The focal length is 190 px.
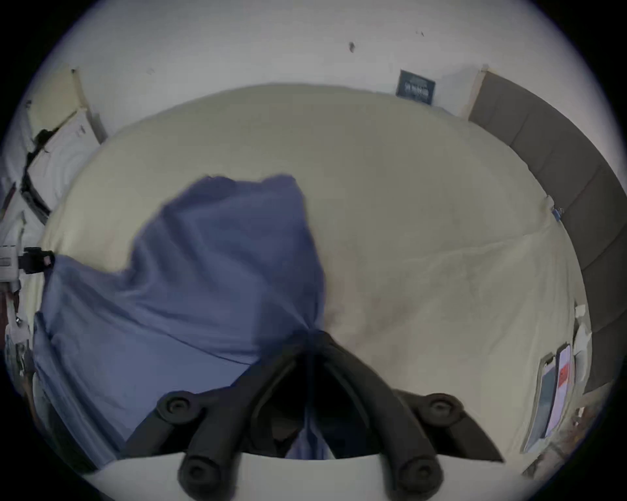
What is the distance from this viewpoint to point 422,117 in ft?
0.873

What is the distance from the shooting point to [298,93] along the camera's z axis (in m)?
0.259

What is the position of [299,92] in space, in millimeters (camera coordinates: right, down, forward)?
(-26, -291, 259)

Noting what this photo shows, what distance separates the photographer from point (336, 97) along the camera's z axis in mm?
260

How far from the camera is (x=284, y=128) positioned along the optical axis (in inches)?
9.38

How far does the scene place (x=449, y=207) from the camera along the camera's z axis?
0.223m

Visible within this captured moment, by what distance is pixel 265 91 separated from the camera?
25.8 centimetres

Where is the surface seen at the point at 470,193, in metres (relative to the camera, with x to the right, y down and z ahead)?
(0.267, -0.099, 0.232)

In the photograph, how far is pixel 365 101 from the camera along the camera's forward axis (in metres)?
0.262

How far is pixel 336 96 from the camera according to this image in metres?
0.260

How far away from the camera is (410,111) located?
267 mm

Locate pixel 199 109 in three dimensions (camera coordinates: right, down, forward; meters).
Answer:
(-0.221, -0.275, 0.245)
